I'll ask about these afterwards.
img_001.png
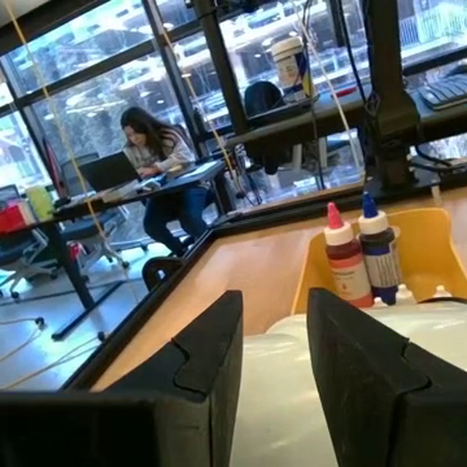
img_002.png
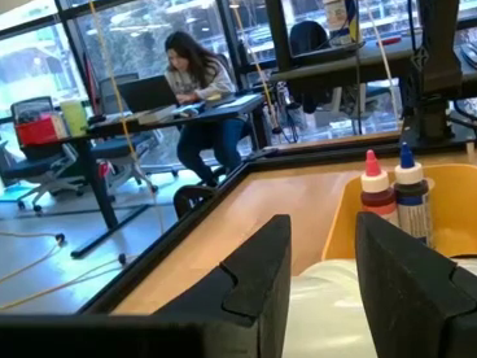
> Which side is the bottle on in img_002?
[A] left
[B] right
B
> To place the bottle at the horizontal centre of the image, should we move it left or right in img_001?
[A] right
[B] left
B
